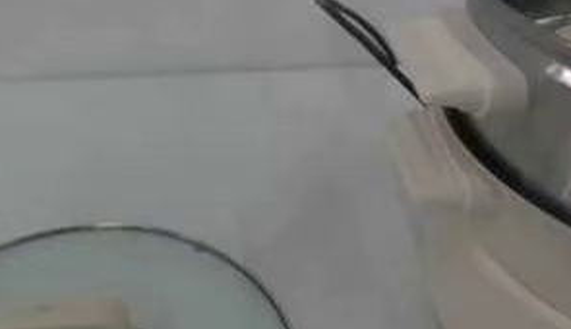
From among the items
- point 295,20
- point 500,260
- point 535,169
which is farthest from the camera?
point 295,20

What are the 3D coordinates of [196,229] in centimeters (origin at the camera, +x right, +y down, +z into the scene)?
(-6.8, 4.9, 48.0)

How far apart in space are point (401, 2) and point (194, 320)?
41.5 centimetres

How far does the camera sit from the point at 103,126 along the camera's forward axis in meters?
0.588

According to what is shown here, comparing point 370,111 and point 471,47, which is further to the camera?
point 370,111

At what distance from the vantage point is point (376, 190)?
52.2cm

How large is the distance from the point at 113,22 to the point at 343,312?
0.385 metres

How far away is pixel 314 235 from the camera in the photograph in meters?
0.478

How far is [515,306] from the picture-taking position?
32.7cm

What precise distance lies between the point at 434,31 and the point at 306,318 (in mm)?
200

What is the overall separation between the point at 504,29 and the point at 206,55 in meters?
0.430

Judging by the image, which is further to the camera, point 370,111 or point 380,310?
point 370,111

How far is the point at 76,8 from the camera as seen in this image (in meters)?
0.622

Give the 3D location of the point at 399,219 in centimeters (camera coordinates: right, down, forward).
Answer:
(8.7, 4.3, 49.5)

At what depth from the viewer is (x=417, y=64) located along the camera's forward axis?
0.294m

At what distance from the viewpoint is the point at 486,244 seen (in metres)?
0.335

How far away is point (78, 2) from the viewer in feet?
2.030

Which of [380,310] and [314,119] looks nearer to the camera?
[380,310]

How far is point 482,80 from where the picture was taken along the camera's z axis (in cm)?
27.8

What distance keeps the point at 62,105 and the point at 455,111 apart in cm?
41.6

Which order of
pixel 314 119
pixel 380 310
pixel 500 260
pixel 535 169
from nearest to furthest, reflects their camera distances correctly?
pixel 535 169, pixel 500 260, pixel 380 310, pixel 314 119

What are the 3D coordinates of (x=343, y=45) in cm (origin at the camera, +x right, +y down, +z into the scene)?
(6.0, -12.5, 68.4)

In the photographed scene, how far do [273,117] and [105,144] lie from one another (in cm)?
15.8
